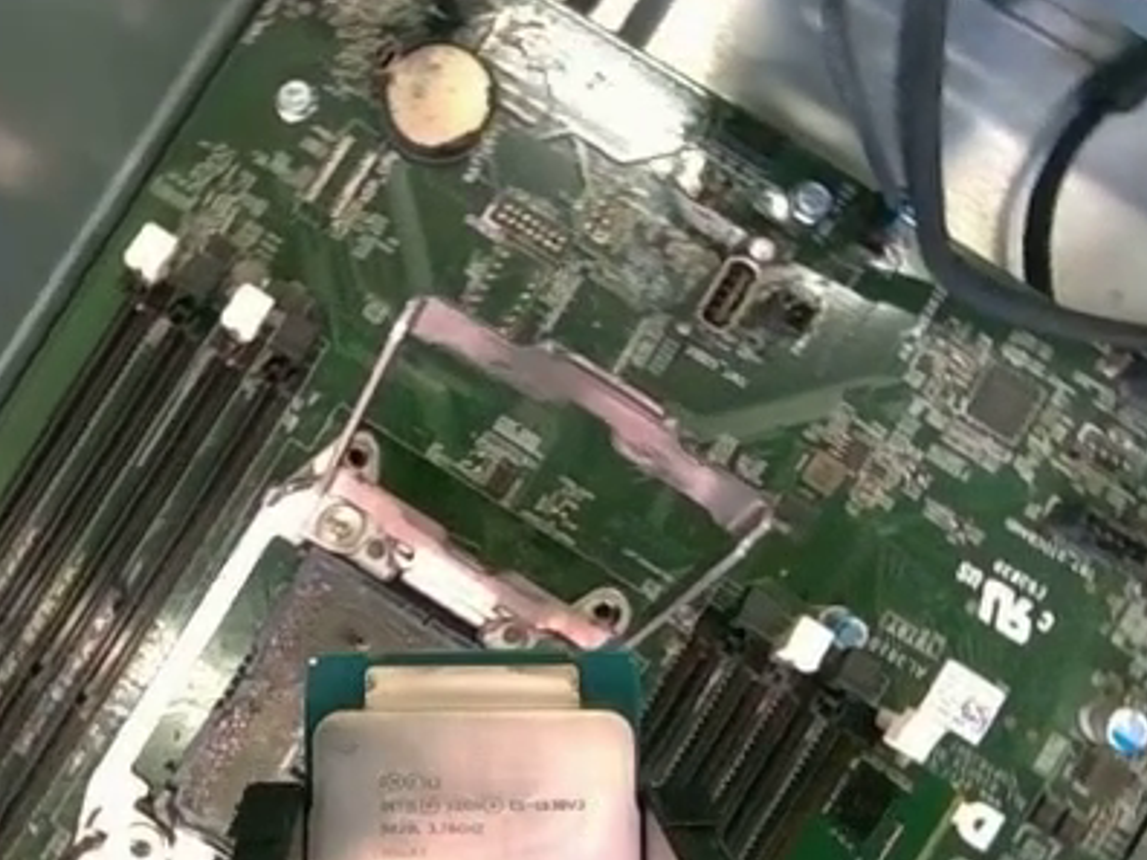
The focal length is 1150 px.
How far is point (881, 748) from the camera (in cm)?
20.0
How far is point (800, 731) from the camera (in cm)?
21.1
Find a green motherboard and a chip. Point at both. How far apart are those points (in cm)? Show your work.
Green motherboard: at (994, 519), depth ≈ 21.7 cm
Chip: at (1009, 401), depth ≈ 21.8 cm
Offset in the image plane ≈ 2.3 cm
Depth offset = 21.8 − 21.7 = 0.1 cm
Distance = √(offset in the image plane² + depth offset²) = √(2.3² + 0.1²) = 2.3 cm
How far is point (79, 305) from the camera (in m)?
0.220
